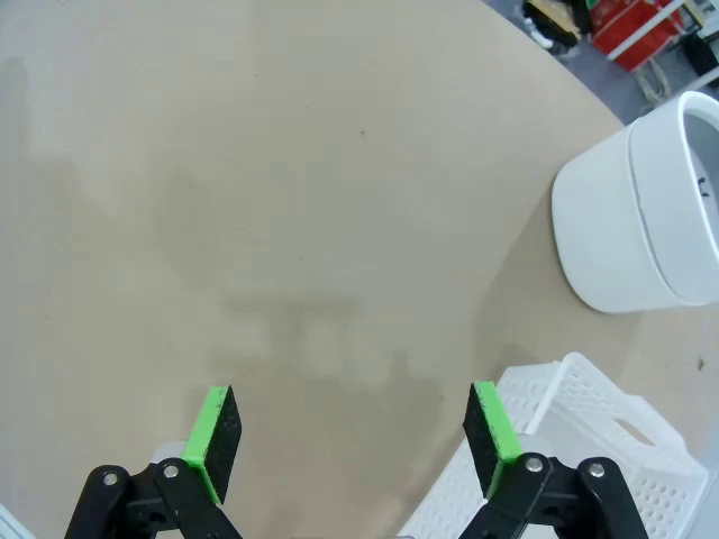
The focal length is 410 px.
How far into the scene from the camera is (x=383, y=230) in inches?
10.38

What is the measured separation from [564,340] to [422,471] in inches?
5.61

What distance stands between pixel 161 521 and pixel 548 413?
26.6 centimetres

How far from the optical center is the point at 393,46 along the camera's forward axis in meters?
0.286

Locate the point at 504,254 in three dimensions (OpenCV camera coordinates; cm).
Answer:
(10.4, -1.7, 27.9)

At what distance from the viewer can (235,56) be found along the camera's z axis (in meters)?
0.260

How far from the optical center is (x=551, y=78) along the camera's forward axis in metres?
0.317

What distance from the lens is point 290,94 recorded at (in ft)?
0.866

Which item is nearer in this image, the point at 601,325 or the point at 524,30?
the point at 601,325

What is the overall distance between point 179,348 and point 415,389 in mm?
150

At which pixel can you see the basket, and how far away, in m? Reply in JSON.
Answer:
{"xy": [573, 450], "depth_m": 0.266}

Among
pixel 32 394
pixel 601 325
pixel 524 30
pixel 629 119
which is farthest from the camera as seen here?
pixel 629 119

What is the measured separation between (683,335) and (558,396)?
0.643 feet

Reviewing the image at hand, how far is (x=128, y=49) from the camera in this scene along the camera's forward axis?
9.65 inches

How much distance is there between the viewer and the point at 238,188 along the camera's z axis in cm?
24.9

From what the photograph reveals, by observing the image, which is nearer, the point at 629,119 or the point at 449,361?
the point at 449,361

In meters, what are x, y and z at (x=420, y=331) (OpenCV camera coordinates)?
(0.039, 0.034, 0.260)

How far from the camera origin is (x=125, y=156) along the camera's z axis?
0.776 ft
